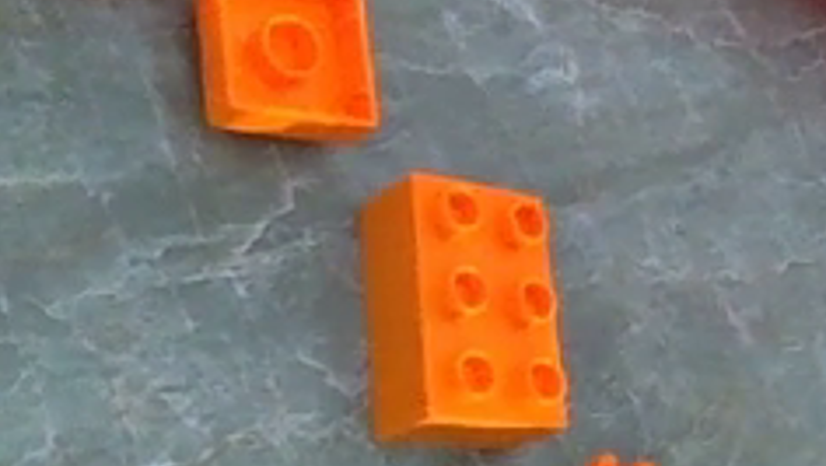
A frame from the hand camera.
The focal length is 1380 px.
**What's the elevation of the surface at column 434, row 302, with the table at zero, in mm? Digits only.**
18

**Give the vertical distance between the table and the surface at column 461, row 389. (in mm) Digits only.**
22

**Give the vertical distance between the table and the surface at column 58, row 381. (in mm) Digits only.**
0

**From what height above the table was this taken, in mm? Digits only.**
214

